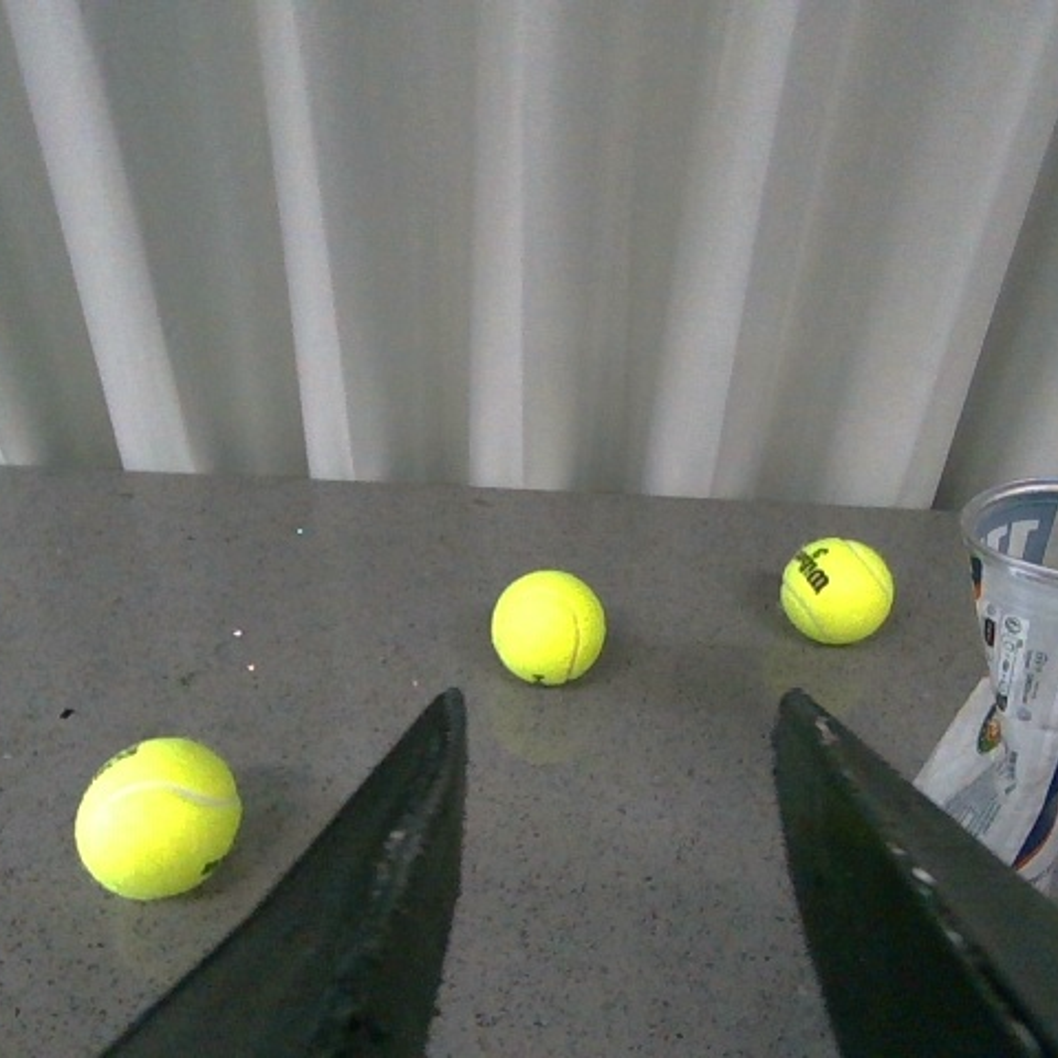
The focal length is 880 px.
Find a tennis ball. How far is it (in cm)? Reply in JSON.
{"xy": [162, 810], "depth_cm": 36.6}
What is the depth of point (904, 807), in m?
0.077
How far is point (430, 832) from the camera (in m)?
0.080
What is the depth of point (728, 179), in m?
0.603
